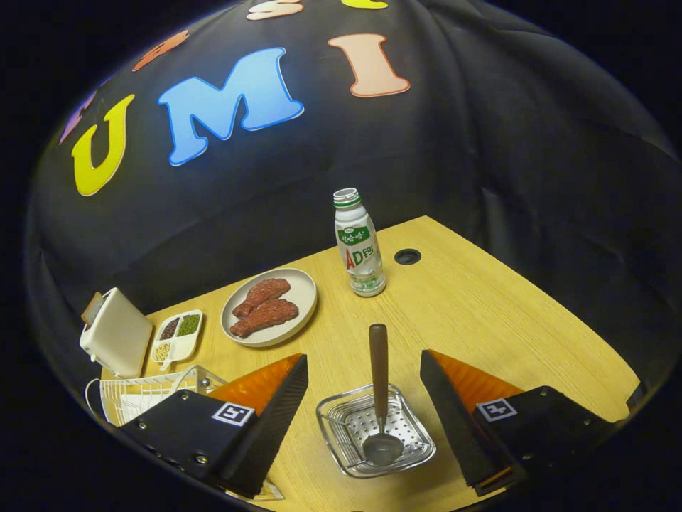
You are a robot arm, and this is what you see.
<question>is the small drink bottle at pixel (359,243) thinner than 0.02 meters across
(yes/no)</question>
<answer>no</answer>
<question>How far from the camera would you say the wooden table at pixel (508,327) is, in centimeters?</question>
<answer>26.9 centimeters</answer>
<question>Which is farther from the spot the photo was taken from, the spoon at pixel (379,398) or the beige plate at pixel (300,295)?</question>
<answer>the beige plate</answer>
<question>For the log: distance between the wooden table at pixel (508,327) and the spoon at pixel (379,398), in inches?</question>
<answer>8.9 inches</answer>
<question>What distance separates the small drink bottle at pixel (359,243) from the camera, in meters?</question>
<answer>0.314 meters</answer>
